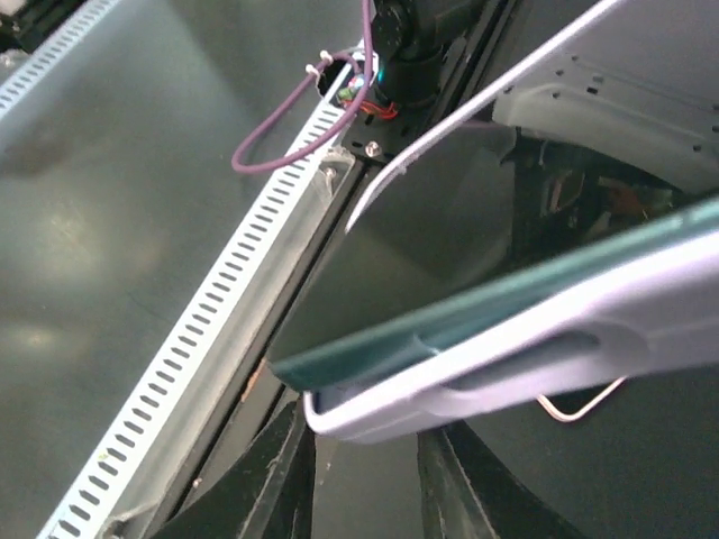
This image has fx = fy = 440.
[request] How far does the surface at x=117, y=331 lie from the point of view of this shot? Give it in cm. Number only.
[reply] 38.2
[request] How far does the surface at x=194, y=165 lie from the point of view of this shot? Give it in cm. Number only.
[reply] 45.3
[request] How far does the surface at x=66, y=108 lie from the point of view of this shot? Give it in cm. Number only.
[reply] 50.1
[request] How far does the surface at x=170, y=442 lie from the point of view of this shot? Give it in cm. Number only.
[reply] 34.1
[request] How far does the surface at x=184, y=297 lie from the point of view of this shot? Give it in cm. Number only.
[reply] 39.2
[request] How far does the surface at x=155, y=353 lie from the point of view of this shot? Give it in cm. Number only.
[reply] 37.2
